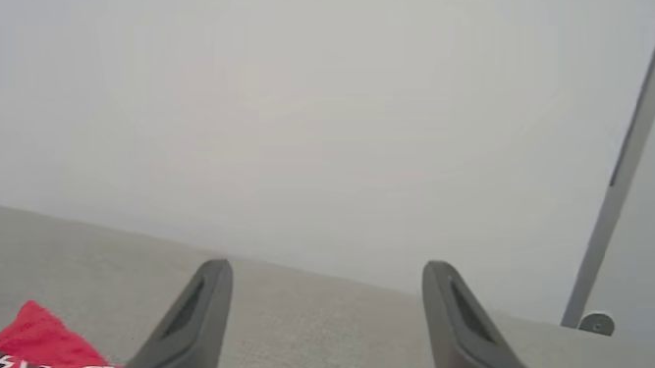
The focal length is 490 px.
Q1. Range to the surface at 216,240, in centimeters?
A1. 69.4 cm

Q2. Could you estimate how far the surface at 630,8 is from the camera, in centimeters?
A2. 49.7 cm

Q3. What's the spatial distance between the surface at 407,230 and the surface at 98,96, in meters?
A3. 0.453 m

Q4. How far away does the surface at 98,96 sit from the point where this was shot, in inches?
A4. 25.8 in

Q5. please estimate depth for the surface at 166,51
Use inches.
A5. 24.4 in

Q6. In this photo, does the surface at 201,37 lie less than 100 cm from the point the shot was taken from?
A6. yes

